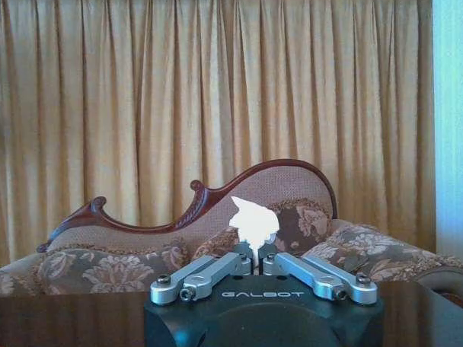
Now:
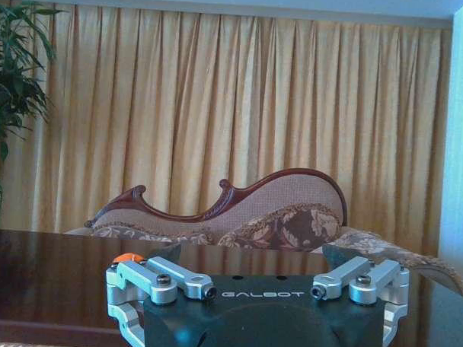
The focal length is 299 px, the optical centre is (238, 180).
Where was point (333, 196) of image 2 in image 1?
[320, 187]
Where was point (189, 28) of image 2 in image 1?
[140, 11]
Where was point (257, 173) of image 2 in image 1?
[234, 170]
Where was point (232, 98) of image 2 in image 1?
[198, 87]
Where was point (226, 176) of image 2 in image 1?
[200, 176]
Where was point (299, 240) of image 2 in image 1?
[286, 242]
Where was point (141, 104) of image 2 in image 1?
[95, 103]
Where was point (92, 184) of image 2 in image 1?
[49, 199]
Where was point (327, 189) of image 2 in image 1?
[311, 179]
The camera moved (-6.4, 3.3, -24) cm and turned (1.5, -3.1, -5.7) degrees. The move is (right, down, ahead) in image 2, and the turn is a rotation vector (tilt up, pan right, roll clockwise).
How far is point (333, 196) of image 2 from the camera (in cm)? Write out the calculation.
Same point in image 1: (320, 187)
Lens distortion: small
Without the rotation = (320, 187) rotated by (-1.5, 3.1, 5.7) degrees = (336, 204)
Shift in y = 204 - 196 = 8 px, too small to triangulate
Depth ≈ 191.5 cm
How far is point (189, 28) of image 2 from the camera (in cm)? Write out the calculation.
Same point in image 1: (140, 11)
Lens distortion: small
Without the rotation = (140, 11) rotated by (-1.5, 3.1, 5.7) degrees = (175, 16)
Shift in x = 175 - 189 = -14 px
Pixels from centre = 175 - 238 = -63 px
Depth = (focal length * move right - pixels from centre * move ahead) / shift = (299 * (-6.4) - (-63) * (-24)) / (-14) = (-1913.6 - 1512) / (-14) = -3425.6 / (-14) = 244.7 cm
